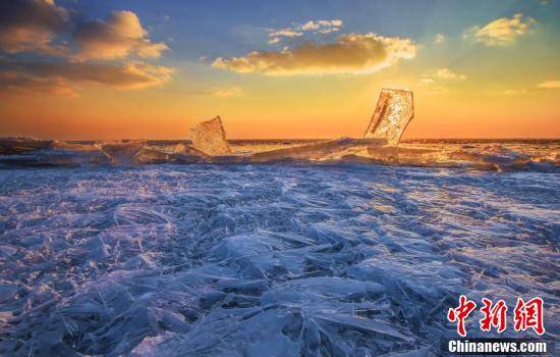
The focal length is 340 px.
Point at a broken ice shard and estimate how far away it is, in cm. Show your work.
Location: (391, 115)
Endpoints: (381, 137), (403, 90)
Size in the image = sqrt((403 - 381)**2 + (137 - 90)**2) = 52 px
True size ~ 52.0 cm
Distance = focal length * true size / size in the image = 340 * 52.0 / 52 = 340.0 cm
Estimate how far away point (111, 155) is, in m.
3.088
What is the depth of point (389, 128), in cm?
340.4
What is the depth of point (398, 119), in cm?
332.5
